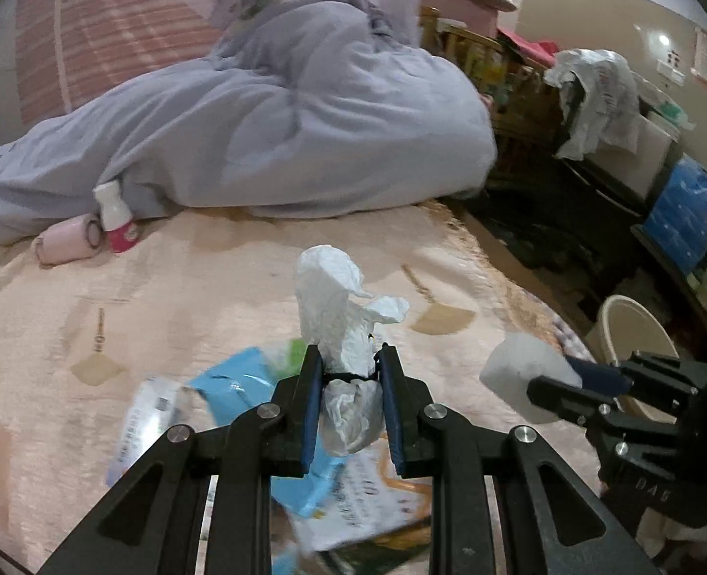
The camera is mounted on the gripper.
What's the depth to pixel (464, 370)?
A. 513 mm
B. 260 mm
B
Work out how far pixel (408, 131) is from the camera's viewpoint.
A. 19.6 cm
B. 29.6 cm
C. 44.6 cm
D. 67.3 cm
B
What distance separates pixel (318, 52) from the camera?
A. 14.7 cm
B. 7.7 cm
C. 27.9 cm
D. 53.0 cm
C
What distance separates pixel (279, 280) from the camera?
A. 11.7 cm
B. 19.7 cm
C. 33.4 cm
C
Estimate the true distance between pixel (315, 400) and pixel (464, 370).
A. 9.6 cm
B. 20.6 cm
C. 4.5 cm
B
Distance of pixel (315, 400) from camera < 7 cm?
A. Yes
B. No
B
